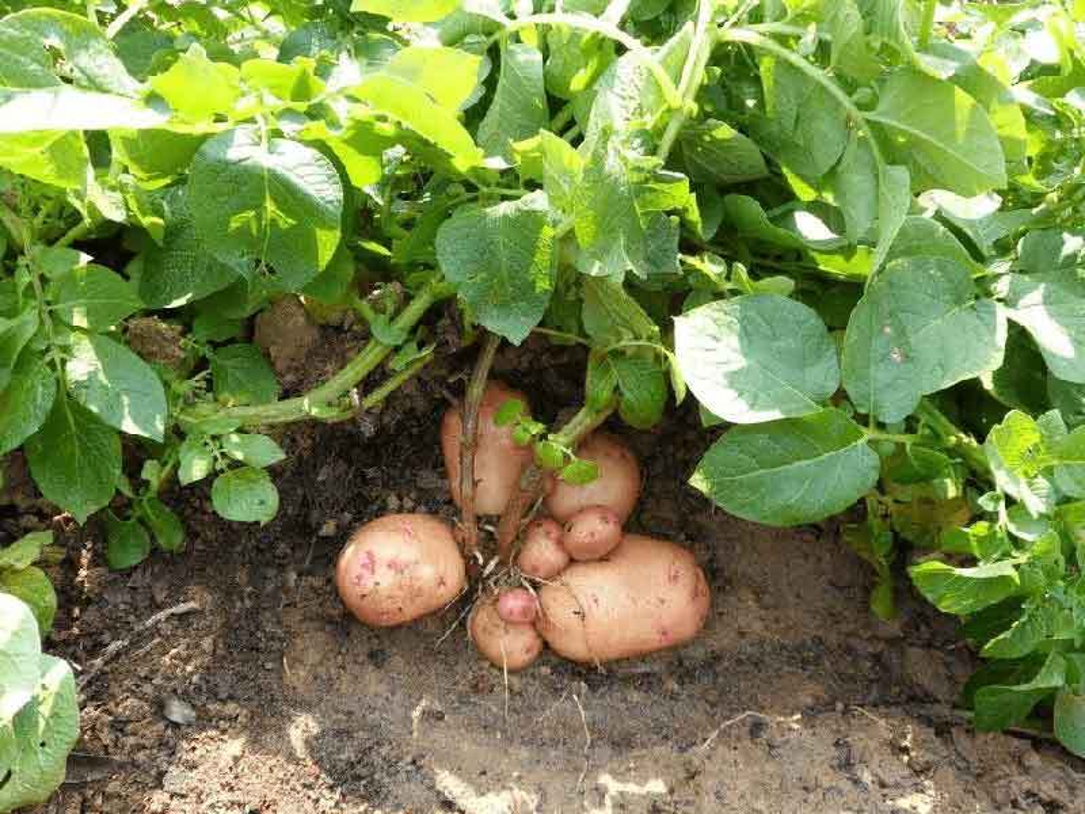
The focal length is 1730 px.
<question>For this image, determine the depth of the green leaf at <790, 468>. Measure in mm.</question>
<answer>810 mm</answer>
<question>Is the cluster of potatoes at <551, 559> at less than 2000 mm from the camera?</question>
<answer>yes</answer>
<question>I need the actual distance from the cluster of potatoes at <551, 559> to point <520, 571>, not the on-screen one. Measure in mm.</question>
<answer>20 mm</answer>
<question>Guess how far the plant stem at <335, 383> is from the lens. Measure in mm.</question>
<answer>883 mm</answer>
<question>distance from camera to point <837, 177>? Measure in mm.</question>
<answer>846 mm</answer>
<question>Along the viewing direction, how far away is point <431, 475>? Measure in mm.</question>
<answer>944 mm</answer>
